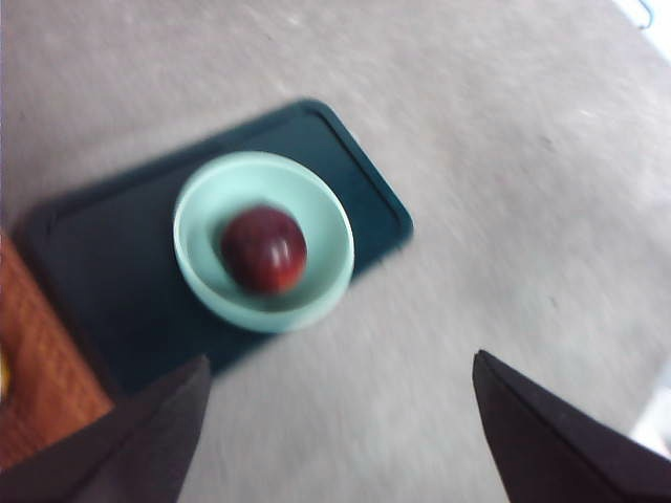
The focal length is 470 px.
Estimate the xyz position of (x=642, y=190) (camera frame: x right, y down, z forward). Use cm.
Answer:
(36.6, -7.6, 58.7)

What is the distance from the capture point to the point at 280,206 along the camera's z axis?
0.379m

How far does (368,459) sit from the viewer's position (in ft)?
1.139

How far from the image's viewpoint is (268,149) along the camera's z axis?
0.416 meters

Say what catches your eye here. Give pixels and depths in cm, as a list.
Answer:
- bowl (320, 200): 35.9 cm
- plum (263, 250): 32.3 cm

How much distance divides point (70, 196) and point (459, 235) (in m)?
0.328

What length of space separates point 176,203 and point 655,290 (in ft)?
1.654

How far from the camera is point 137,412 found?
0.092m

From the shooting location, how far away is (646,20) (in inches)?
30.07

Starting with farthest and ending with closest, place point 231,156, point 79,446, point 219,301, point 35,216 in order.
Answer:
1. point 231,156
2. point 35,216
3. point 219,301
4. point 79,446

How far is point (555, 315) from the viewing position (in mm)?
462

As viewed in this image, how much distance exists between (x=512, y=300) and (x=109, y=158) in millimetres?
367

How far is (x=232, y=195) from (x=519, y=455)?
0.298m

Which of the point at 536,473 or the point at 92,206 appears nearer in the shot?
the point at 536,473

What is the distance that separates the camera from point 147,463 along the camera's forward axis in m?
0.091

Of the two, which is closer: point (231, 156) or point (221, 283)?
point (221, 283)

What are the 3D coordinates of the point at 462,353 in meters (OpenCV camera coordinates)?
(0.102, 0.087, 0.409)

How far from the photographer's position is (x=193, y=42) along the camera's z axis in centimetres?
43.3
